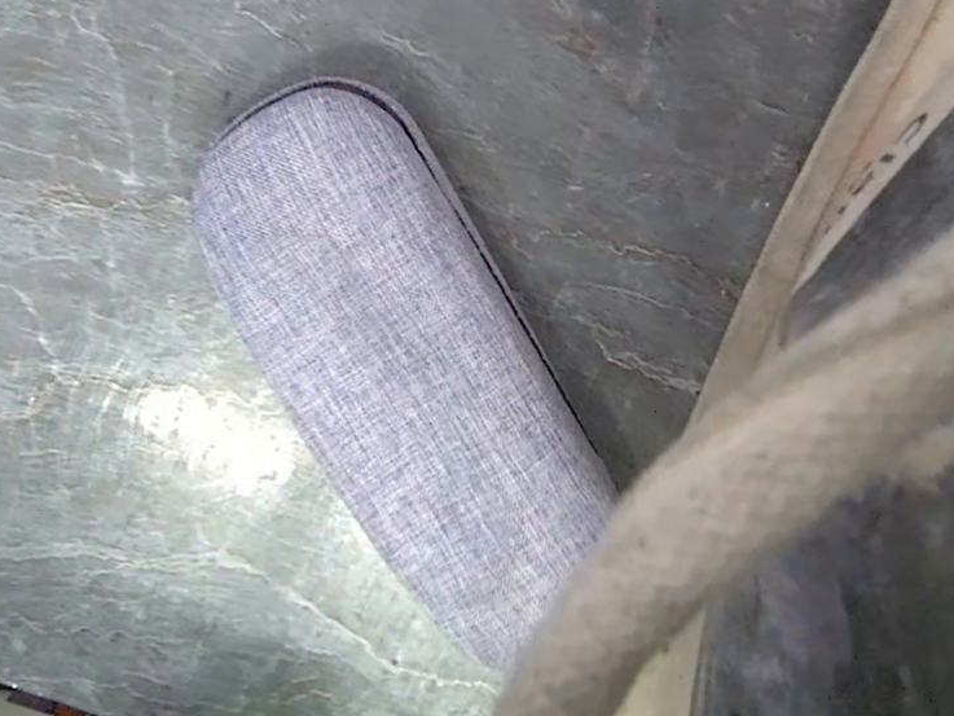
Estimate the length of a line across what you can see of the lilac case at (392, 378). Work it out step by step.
True span ≈ 6.4 cm
Edge pixels: (299, 433), (516, 307)
Span in pixels = √((516 − 299)² + (433 − 307)²) = 251 px
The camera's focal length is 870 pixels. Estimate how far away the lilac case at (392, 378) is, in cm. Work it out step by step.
Depth = focal length × true span / span in pixels = 870 × 6.4 / 251 = 22.2 cm
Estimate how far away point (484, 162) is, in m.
0.245
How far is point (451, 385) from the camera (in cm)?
22.0
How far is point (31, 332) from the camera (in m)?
0.233
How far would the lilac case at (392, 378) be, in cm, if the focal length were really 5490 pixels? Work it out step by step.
Depth = focal length × true span / span in pixels = 5490 × 6.4 / 251 = 140.0 cm
